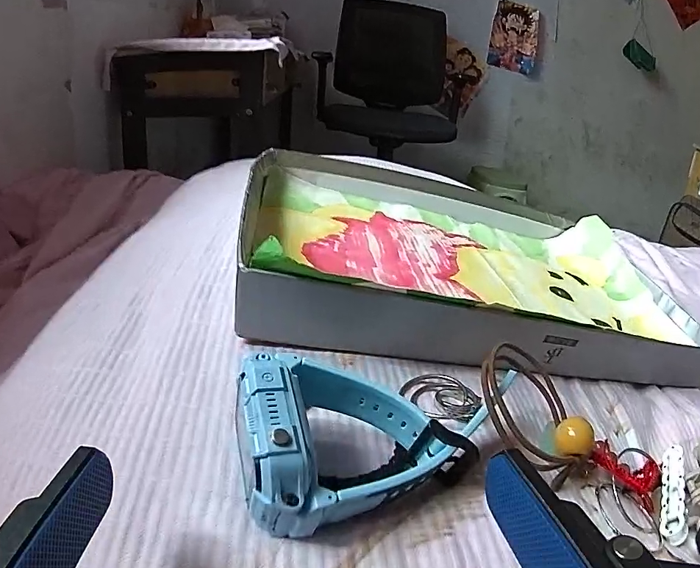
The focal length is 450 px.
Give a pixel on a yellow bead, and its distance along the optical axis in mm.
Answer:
(575, 436), 161 mm

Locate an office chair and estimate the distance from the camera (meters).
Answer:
(387, 67), 1.742 meters

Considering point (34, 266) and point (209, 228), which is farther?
point (34, 266)

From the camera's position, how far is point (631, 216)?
91.04 inches

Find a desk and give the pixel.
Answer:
(197, 81)

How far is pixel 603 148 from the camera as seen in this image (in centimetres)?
214.2

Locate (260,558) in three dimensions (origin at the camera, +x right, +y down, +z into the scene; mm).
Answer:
(-24, 78, 110)

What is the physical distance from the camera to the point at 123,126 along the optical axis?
97.1 cm

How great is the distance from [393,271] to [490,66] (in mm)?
2098

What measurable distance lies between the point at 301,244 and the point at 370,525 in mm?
208

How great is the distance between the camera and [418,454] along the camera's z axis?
0.14m

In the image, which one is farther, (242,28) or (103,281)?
(242,28)

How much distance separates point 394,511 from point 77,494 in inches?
3.71

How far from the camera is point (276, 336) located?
0.20 meters

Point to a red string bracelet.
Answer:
(629, 477)

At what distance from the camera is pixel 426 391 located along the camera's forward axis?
0.20 meters

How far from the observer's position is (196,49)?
2.844 ft

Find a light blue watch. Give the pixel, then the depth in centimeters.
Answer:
(306, 441), 11.5 centimeters

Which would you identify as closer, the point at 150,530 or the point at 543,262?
the point at 150,530

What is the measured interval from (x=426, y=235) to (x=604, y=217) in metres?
2.45

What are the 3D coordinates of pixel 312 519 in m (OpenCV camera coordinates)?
(-0.009, 0.064, 0.111)

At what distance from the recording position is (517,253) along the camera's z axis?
1.306 feet
